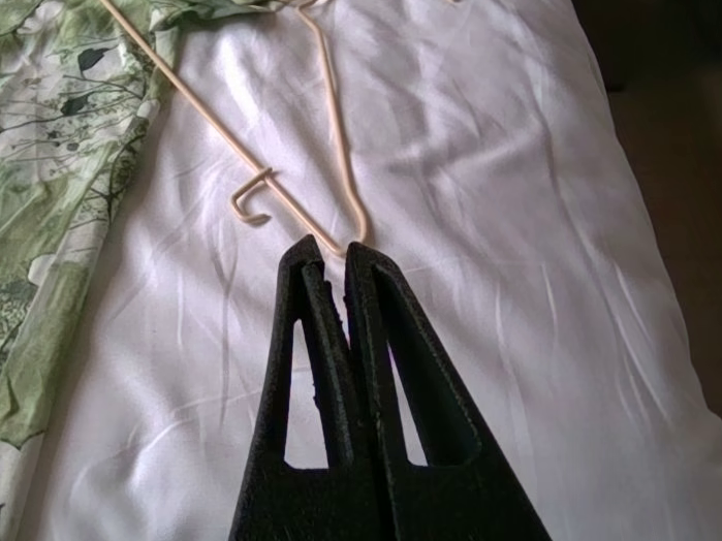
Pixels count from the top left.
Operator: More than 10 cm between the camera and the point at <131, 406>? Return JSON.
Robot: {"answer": true}
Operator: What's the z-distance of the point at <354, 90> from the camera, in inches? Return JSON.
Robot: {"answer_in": 15.7}
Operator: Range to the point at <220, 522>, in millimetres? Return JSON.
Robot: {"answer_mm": 246}
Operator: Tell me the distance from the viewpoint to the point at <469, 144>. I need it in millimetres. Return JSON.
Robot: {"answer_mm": 374}
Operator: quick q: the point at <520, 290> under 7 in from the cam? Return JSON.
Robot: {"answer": false}
